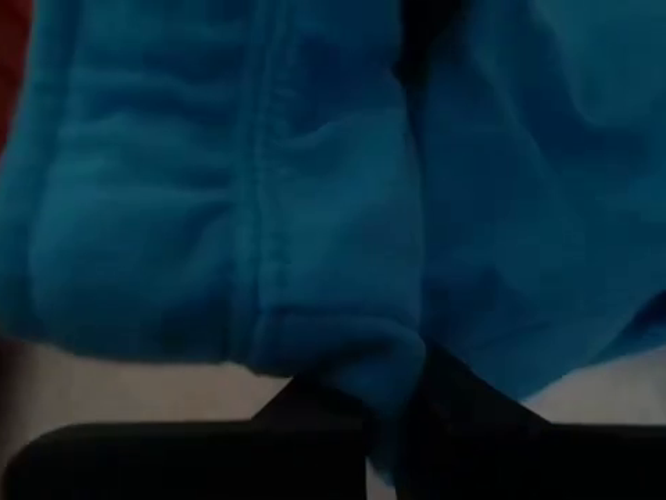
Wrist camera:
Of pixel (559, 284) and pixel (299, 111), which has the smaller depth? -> Pixel (299, 111) is closer to the camera.
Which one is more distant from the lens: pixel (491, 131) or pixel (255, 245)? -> Pixel (491, 131) sits farther back.
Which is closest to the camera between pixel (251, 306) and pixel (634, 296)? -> Looks like pixel (251, 306).
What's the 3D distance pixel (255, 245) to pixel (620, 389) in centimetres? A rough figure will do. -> It comes to 14 centimetres.
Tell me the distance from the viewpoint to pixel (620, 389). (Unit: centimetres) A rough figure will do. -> About 15 centimetres from the camera.
